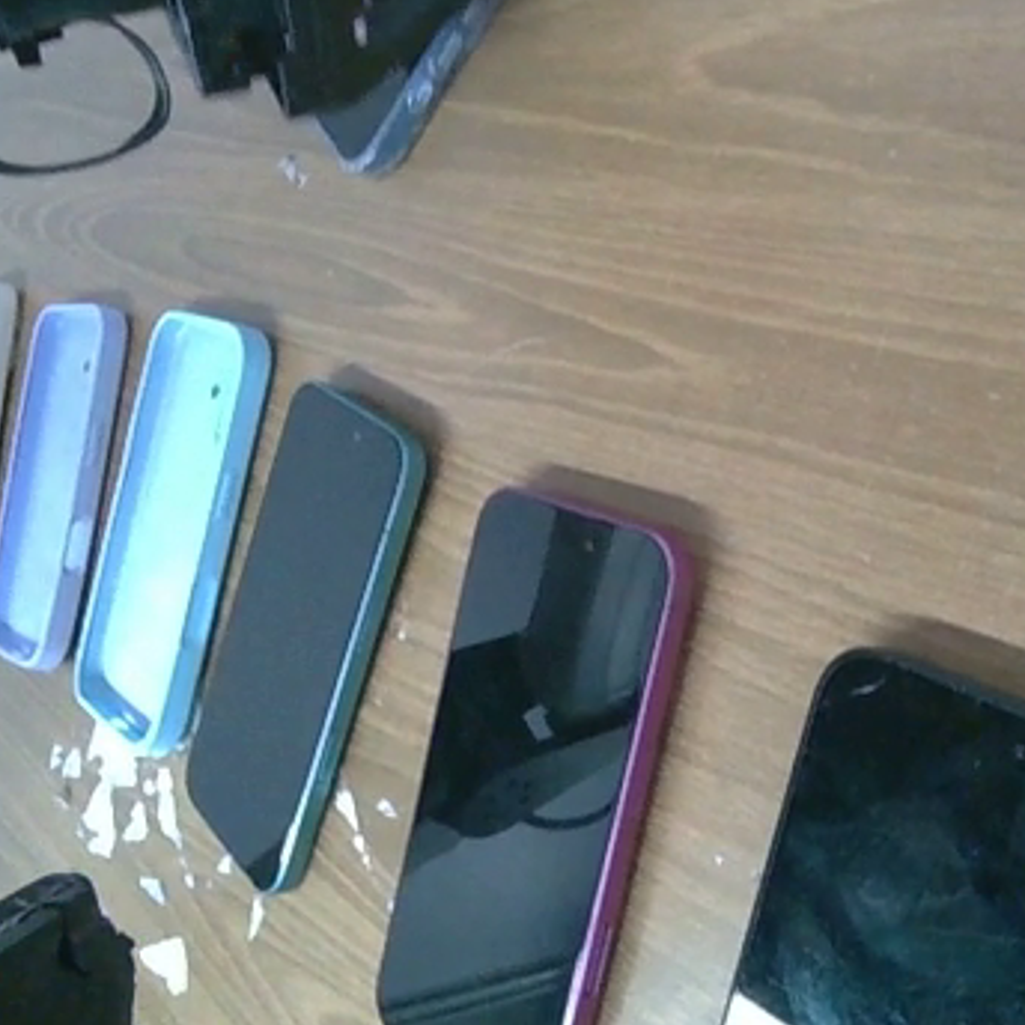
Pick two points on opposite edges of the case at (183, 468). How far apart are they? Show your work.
Physical size ≈ 15.2 cm
Edge pixels: (122, 733), (217, 321)
Size in the image = sqrt((217 - 122)^2 + (733 - 321)^2) = 423 px
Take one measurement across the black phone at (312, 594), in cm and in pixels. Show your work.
Physical size ≈ 14.6 cm
Edge pixels: (234, 856), (368, 408)
Size in the image = sqrt((368 - 234)^2 + (856 - 408)^2) = 468 px
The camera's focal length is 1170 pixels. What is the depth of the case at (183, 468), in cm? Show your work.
Depth = focal length * physical size / size in the image = 1170 * 15.2 / 423 = 42.0 cm
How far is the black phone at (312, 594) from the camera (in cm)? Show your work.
Depth = focal length * physical size / size in the image = 1170 * 14.6 / 468 = 36.5 cm
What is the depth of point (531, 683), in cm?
27.7
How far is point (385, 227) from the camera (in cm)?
35.8
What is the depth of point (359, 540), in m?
0.330
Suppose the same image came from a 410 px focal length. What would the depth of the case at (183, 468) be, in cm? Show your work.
Depth = focal length * physical size / size in the image = 410 * 15.2 / 423 = 14.7 cm
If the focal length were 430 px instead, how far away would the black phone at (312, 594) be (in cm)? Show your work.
Depth = focal length * physical size / size in the image = 430 * 14.6 / 468 = 13.4 cm
